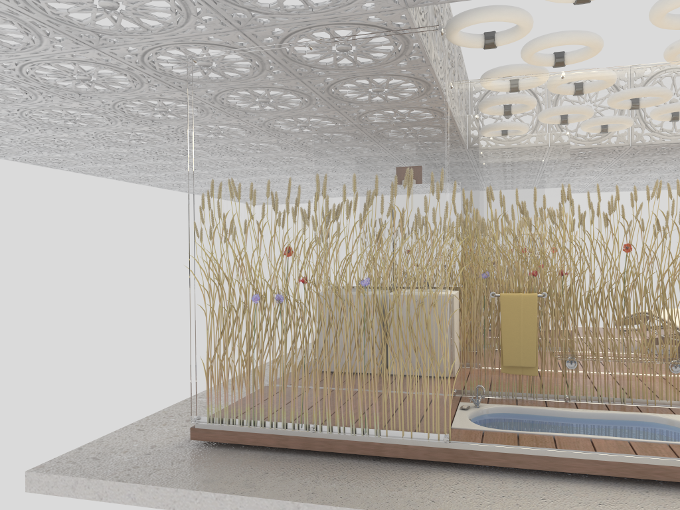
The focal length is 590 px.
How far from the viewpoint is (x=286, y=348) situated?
156 inches

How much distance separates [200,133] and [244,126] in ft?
1.11

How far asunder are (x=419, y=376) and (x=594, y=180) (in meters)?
2.18

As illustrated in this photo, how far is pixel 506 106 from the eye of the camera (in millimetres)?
4757

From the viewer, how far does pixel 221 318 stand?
13.4 feet

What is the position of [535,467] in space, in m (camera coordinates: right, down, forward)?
(1.17, 1.27, 3.54)

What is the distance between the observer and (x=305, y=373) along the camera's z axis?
3.92 m

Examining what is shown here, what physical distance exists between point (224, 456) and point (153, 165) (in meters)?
7.54

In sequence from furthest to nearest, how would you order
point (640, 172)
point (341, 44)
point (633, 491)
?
point (640, 172) → point (341, 44) → point (633, 491)

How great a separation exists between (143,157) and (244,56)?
6.07m

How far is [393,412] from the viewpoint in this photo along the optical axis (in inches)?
148

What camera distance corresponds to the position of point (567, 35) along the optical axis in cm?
509

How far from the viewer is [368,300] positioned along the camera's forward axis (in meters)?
3.80

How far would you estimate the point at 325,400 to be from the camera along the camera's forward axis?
3.88m

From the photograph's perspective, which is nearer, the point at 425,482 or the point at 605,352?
the point at 425,482

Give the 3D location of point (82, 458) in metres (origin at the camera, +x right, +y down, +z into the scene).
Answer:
(-1.73, 1.37, 3.96)

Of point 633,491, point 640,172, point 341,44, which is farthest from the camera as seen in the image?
point 640,172

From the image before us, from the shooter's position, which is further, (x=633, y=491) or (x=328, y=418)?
(x=328, y=418)

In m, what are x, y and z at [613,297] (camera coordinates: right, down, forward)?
(2.11, 0.33, 4.54)

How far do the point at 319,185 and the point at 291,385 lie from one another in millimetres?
1348

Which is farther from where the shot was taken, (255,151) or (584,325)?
(584,325)

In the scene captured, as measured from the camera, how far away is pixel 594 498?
10.6ft

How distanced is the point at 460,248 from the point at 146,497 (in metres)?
2.95
